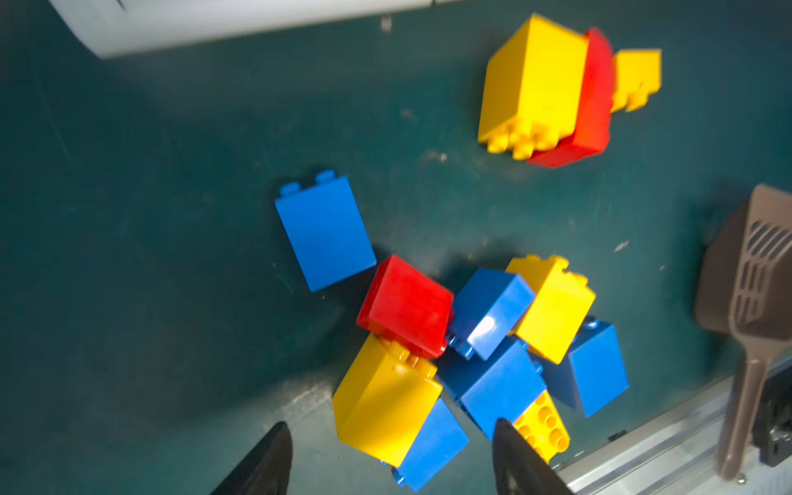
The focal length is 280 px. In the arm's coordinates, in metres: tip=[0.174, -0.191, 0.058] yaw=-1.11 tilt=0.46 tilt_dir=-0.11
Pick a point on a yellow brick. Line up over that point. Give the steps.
Yellow brick: at (385, 407)
Spot straight below the gripper: (375, 392)
Offset right in the image ~ 0.004 m
Offset up in the image ~ -0.006 m
Image right, in the arm's axes = (cos(yaw), sin(yaw)) = (cos(-1.11), sin(-1.11)) = (0.445, -0.896)
Image up, in the arm's axes = (-sin(yaw), cos(yaw)) = (0.896, 0.445)
Move = offset right * image right + offset up * image up = 0.004 * (0.445, -0.896) + (-0.006) * (0.896, 0.445) = (-0.004, -0.006) m
Target = tip + move = (0.174, -0.191) + (-0.004, -0.006) = (0.170, -0.197) m
Length of the move = sqrt((-0.004)**2 + (-0.006)**2) = 0.007 m
Lined up to begin with (within 0.02 m)? 0.007 < 0.02, so yes
